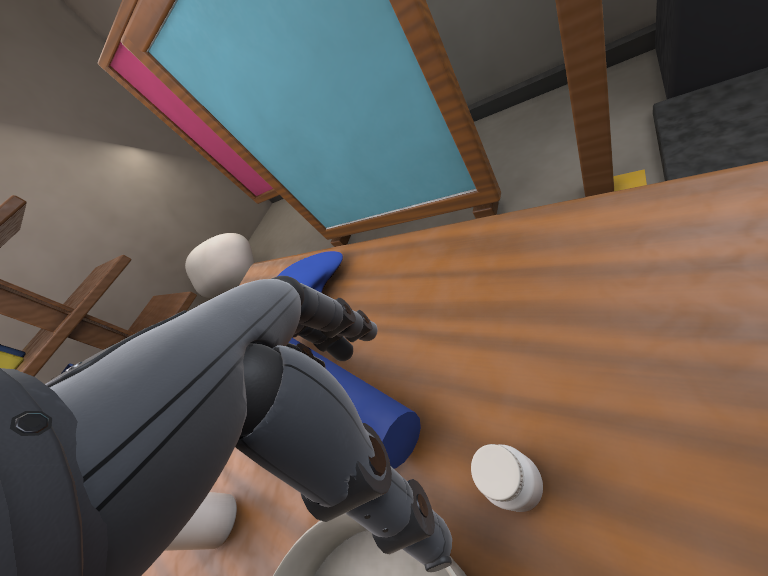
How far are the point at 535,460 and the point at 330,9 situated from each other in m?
1.335

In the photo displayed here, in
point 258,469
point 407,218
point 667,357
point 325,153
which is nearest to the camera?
point 667,357

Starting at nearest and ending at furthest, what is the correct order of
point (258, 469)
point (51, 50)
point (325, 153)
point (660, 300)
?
point (660, 300) → point (258, 469) → point (325, 153) → point (51, 50)

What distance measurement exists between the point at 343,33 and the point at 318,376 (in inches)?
52.19

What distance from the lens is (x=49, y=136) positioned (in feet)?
7.400

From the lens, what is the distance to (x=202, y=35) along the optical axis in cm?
119.9

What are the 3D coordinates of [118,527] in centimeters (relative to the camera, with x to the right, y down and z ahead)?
(-4.0, 3.6, 4.6)

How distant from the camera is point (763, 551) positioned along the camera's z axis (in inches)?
6.99

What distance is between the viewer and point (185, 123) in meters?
2.028

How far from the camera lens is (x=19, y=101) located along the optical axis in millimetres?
2149

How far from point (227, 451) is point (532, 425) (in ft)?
0.937

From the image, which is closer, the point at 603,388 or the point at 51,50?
the point at 603,388

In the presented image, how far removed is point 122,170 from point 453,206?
2855mm

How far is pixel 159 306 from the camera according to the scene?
6.765 feet

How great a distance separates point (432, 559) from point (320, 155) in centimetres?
167.0

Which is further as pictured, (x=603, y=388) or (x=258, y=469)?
(x=258, y=469)

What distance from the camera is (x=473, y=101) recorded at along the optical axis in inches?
81.90

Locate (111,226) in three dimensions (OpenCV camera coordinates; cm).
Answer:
(-226.6, -51.1, 250.6)

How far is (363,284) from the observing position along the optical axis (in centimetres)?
52.8

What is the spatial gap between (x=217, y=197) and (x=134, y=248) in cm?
93.1

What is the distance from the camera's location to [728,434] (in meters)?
0.209

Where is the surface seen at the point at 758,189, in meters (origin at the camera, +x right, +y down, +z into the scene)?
(0.346, -0.091, 0.278)

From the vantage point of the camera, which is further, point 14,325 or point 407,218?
point 14,325
